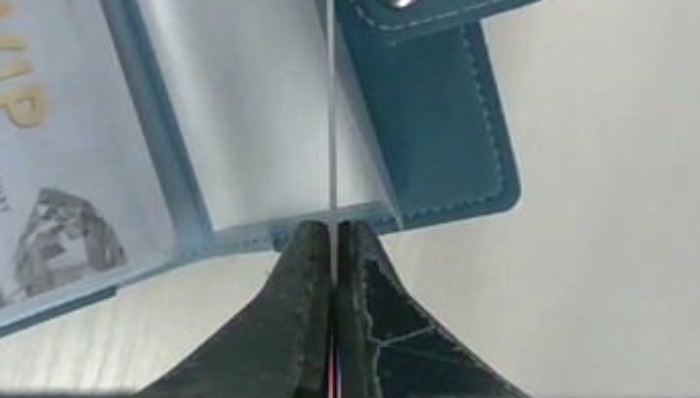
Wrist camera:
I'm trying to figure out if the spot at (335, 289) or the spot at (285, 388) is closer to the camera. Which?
spot at (285, 388)
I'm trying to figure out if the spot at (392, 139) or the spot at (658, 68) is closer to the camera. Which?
spot at (392, 139)
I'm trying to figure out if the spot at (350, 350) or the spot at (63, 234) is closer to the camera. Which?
spot at (350, 350)
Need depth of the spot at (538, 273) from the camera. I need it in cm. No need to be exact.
26
